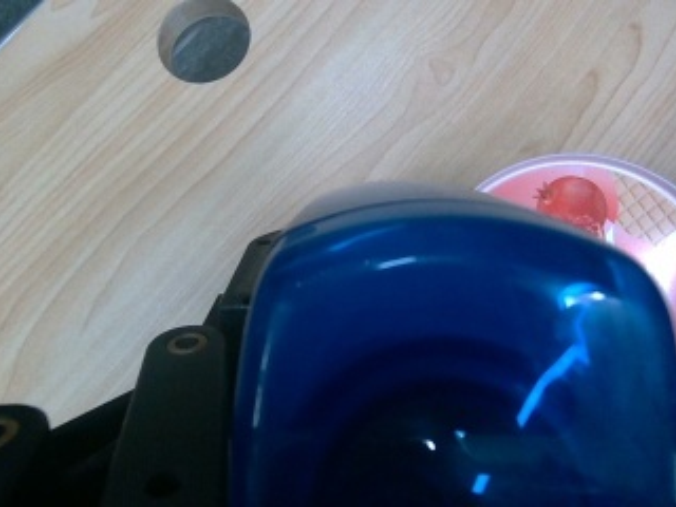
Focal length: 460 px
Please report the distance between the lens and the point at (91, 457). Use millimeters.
69 mm
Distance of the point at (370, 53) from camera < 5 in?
nope
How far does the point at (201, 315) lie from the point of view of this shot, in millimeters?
219 mm
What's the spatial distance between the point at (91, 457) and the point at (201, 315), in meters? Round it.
0.15 m
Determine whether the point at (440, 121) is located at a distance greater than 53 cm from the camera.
nope
